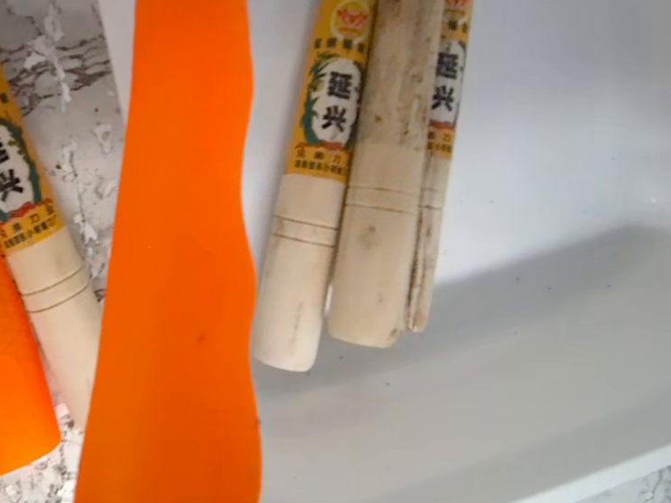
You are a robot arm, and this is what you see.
**Okay, the spot at pixel (x=472, y=320) versus the spot at pixel (x=236, y=266): which one's closer to the camera?**
The spot at pixel (x=236, y=266), it seems.

**Which is closer to where the photo was taken from, the spot at pixel (x=648, y=212) or the spot at pixel (x=340, y=135)?**
The spot at pixel (x=340, y=135).

**Tell me how far into the scene the spot at pixel (x=296, y=16) sits, measured from the camera. Answer in cm.**
The spot at pixel (x=296, y=16) sits about 23.4 centimeters away.

**From the camera, how far is the spot at pixel (x=661, y=438) in cm?**
Approximately 24.8 centimeters.

**What's the distance to the spot at pixel (x=478, y=34) from the camera position in cm?**
That's 27.1 centimeters.

**If you stretched a string from the spot at pixel (x=236, y=266) straight to the spot at pixel (x=472, y=320), how long would it be in cm?**
Looks like 21.2 centimeters.

